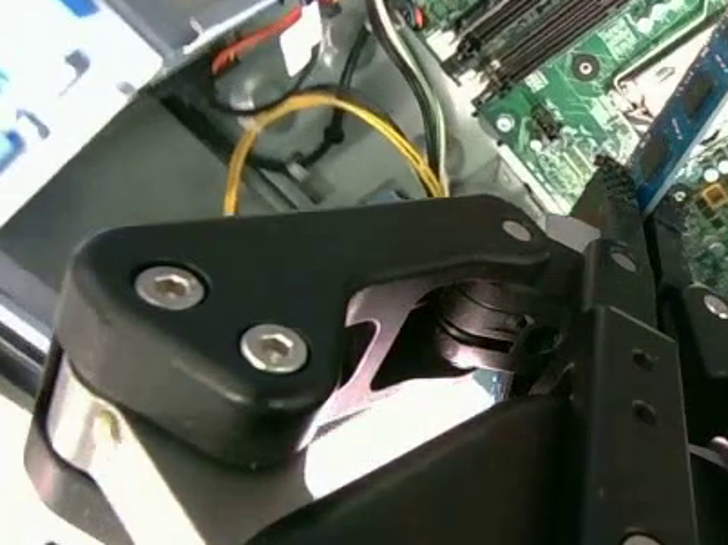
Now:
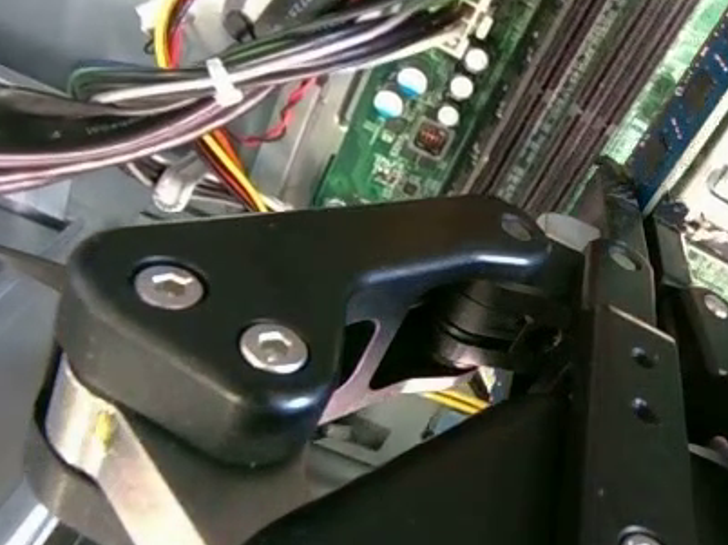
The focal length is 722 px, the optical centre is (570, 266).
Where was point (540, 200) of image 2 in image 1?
[541, 41]
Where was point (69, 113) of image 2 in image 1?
out of view
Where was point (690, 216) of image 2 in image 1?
[635, 97]
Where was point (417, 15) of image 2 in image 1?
out of view
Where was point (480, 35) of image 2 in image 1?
out of view
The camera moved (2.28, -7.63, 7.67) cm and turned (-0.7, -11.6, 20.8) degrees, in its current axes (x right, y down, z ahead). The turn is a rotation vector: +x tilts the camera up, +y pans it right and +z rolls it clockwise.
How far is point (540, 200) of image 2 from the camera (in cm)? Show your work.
Match in image 1: (541, 41)
Lens distortion: small
Without the rotation = (541, 41) rotated by (0.7, 11.6, -20.8) degrees = (604, 30)
Parallax in y = 30 - 200 = -170 px
Pixels from centre = 30 - 266 = -236 px
Depth = (focal length × move down - pixels from centre × move ahead) / parallax = (722 × (-7.63) - (-236) × 7.67) / (-170) = (-5508.86 - (-1810.12)) / (-170) = -3698.74 / (-170) = 21.8 cm
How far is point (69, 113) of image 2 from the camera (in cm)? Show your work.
Match in image 1: out of view, so can't triangulate
Depth by eye ≈ 13.1 cm
